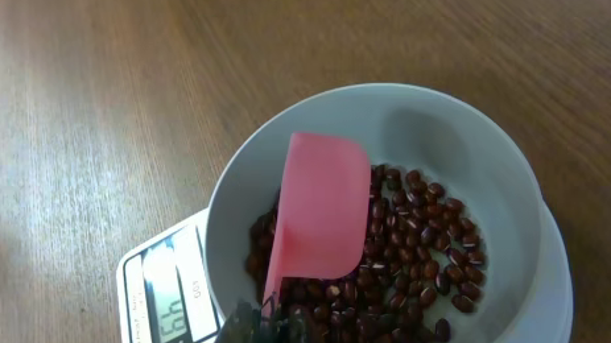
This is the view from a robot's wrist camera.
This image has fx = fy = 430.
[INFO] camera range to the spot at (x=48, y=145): 36.4 centimeters
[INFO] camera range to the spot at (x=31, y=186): 34.2 centimeters
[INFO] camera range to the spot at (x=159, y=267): 24.7 centimeters
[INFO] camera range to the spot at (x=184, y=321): 22.4 centimeters
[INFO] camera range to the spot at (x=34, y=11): 50.7 centimeters
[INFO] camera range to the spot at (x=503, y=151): 16.0 centimeters
